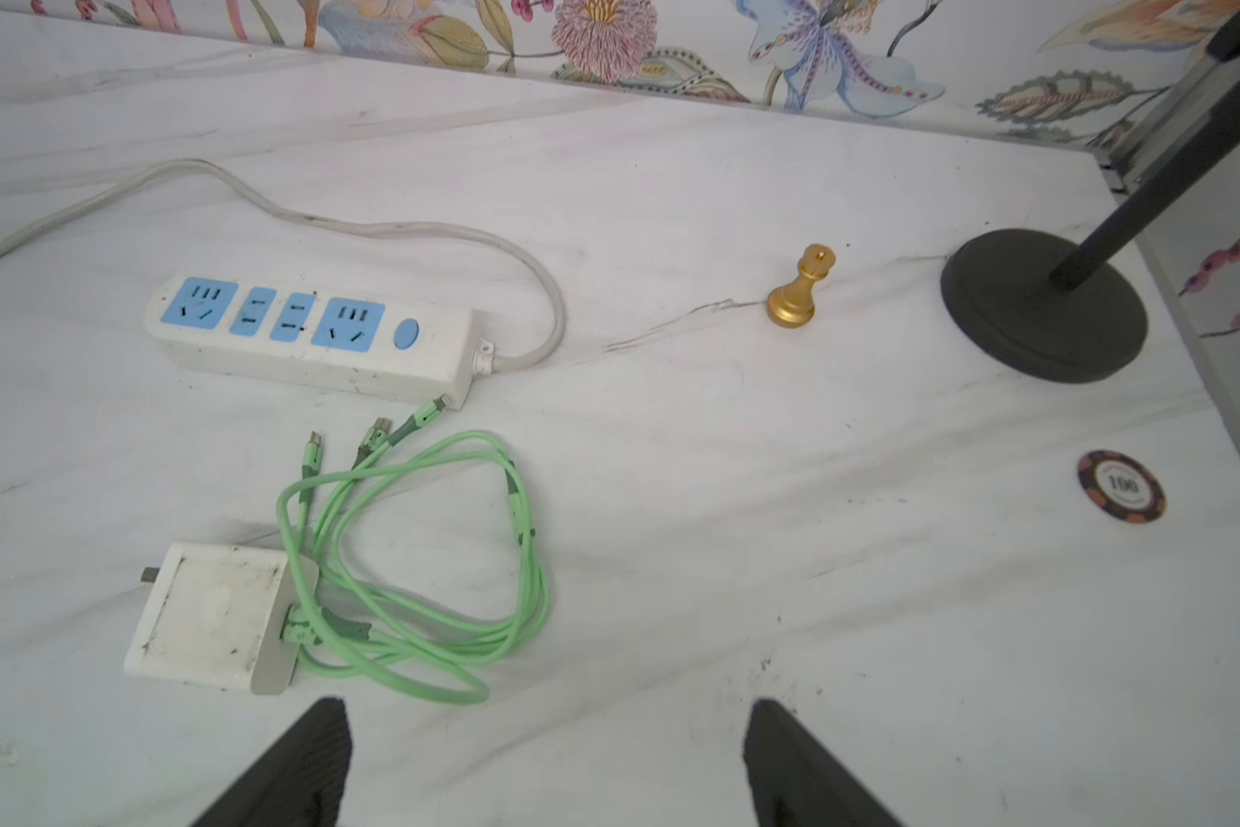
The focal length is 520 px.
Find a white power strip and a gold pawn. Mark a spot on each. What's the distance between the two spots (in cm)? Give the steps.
White power strip: pixel (300, 335), depth ~ 29.6 cm
Gold pawn: pixel (788, 306), depth ~ 32.7 cm
Difference across the image ~ 29.5 cm
Depth difference = 32.7 - 29.6 = 3.1 cm
Distance = sqrt(difference across the image**2 + depth difference**2) = sqrt(29.5**2 + 3.1**2) = 29.7 cm
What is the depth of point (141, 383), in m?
0.310
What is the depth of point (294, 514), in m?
0.272
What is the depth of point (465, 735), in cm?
22.7
